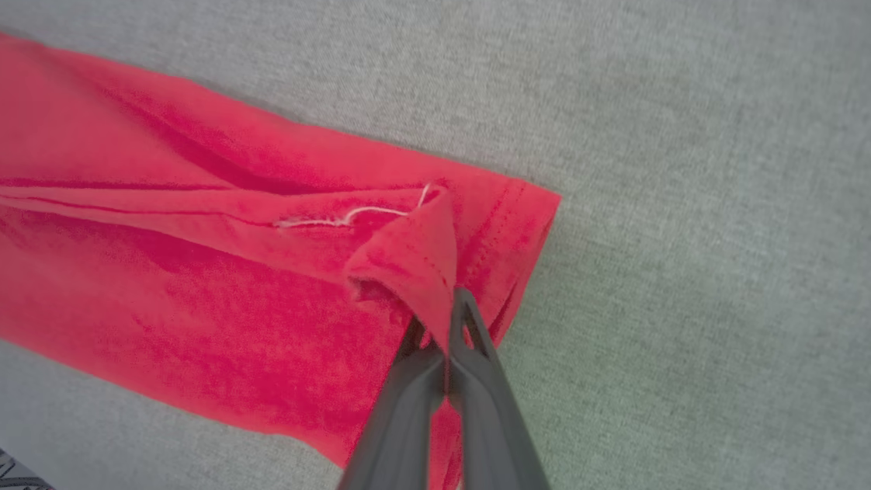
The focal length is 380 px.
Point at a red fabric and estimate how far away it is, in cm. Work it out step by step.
Pixel: (132, 185)
Opposite edges: (164, 401), (252, 107)
Span in the image = √((252 − 164)² + (401 − 107)²) = 307 px
Actual span ≈ 12.1 cm
Depth = focal length × actual span / span in the image = 380 × 12.1 / 307 = 15.0 cm
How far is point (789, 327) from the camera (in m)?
0.124
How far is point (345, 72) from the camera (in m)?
0.148
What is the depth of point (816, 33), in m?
0.130
